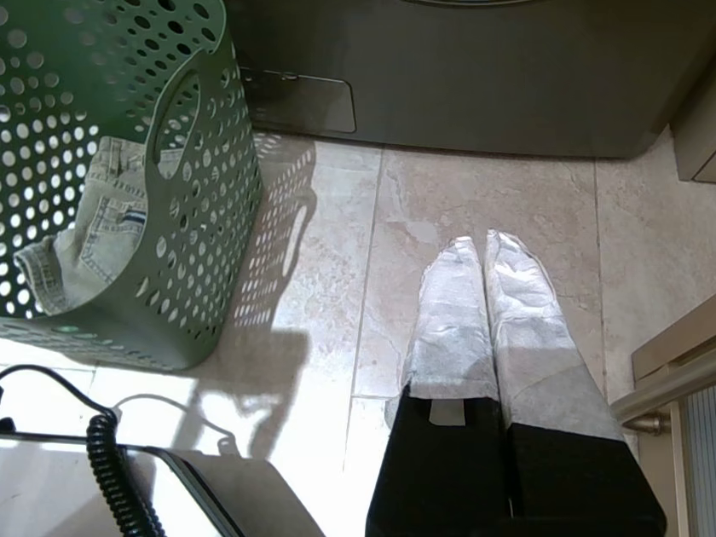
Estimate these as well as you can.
> Which object has the greater depth, the spot at column 361, row 158 or the spot at column 135, row 67?
the spot at column 361, row 158
> Guess how far the spot at column 399, row 246 is from the lens.
30.7 in
> quick q: the spot at column 323, row 211 under 57 in from the cam? Reply YES or NO.
YES
> Find the depth of the spot at column 500, row 164.
32.3 in
> Tell me the distance from the camera to the spot at column 696, row 193.
30.4 in
> What distance is the spot at column 592, row 205 from the camera at?
30.7 in
> For the log: distance between the spot at column 399, row 246 and the spot at column 361, row 158?
6.3 in
